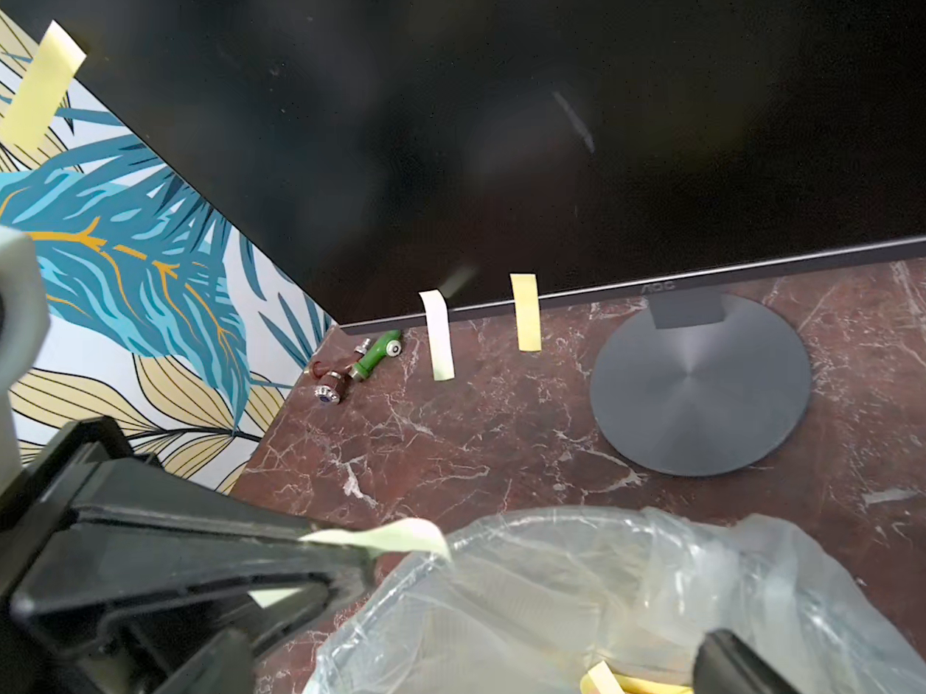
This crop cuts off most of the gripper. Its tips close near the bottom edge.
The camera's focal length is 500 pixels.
Horizontal alignment with the yellow note at (58, 58) requires moving which way, left or right?
Left!
How much farther forward along the gripper's axis is the yellow note at (58, 58) than the fingertips, in cm? Roughly is fine.
Approximately 28cm.
Tell me the up/down offset of the yellow note at (58, 58) relative to the end effector's line of sight in the wrist image. [cm] Roughly is fine.
Jog 11cm up.
